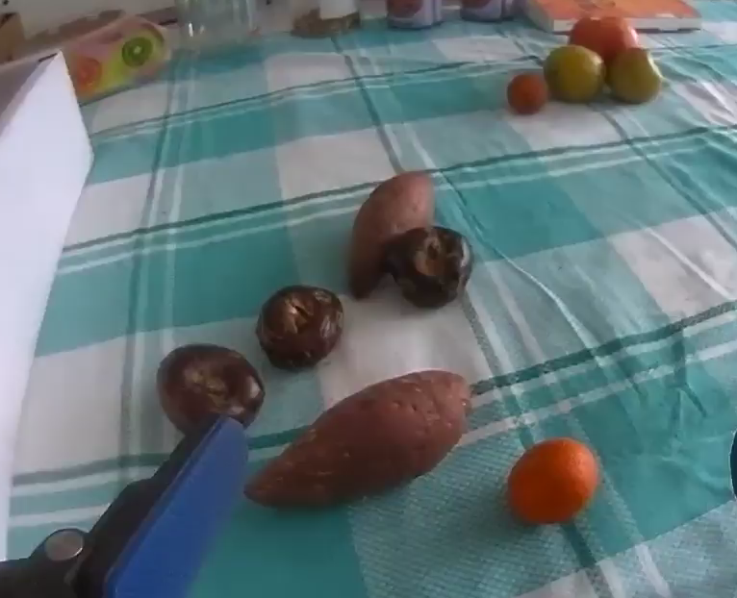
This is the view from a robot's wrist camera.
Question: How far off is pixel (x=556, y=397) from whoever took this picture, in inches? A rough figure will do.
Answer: 10 in

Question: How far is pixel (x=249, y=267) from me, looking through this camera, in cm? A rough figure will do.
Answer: 34 cm

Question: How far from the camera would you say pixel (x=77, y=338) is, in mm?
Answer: 309 mm

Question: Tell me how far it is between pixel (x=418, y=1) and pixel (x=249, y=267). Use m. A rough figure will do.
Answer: 0.40 m

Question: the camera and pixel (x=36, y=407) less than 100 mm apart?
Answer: no

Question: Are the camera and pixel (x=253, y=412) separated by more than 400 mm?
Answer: no

